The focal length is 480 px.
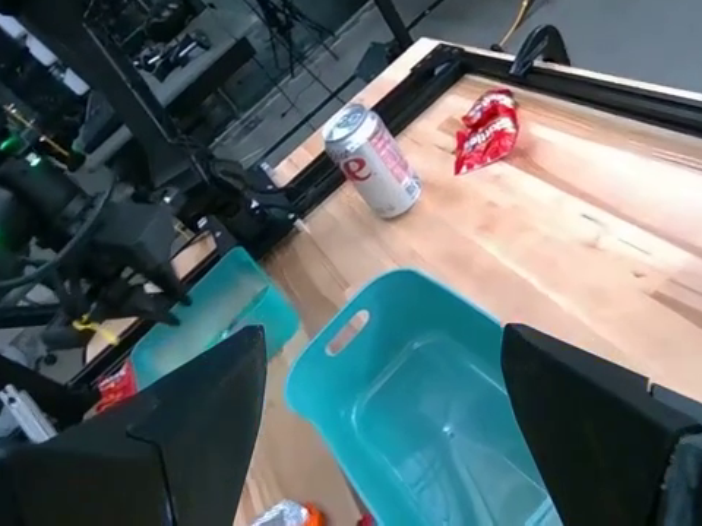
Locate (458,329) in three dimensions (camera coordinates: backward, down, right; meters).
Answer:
(-0.373, 0.052, 0.084)

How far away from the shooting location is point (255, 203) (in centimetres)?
64.1

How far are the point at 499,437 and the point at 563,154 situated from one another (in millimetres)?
285

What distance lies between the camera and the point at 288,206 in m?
0.653

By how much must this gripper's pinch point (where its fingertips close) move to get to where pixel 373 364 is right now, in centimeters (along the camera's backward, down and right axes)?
(-30.6, 7.0, 1.1)

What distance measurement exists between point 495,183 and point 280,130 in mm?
2804

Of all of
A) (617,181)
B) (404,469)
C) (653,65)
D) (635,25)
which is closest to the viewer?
(404,469)

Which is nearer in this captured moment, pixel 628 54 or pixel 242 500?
pixel 242 500

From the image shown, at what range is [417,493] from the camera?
344 millimetres

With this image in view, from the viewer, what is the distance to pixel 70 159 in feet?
4.485

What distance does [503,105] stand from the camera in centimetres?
53.9

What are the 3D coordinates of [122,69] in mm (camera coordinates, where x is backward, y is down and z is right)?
(-523, -216, -256)

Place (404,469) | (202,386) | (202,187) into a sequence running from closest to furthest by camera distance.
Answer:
(202,386) < (404,469) < (202,187)

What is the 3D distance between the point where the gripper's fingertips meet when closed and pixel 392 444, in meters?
0.298

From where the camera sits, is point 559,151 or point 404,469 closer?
point 404,469

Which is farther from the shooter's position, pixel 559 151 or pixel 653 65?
pixel 653 65

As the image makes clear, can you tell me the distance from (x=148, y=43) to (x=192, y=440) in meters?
1.469

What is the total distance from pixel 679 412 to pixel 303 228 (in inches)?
23.42

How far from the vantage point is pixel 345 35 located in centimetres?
350.9

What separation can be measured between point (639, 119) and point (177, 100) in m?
0.824

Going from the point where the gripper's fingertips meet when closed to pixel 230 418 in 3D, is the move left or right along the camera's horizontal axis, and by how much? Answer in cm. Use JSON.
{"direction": "left", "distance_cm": 3.0}

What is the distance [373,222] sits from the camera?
1.867 ft

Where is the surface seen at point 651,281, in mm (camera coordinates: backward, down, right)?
(-347, 13, 220)

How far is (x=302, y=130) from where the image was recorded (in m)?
2.926

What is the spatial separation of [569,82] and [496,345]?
338 millimetres

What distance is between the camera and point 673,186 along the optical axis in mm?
381

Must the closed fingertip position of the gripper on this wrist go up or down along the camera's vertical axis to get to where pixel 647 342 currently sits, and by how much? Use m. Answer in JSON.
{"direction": "down", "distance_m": 0.036}
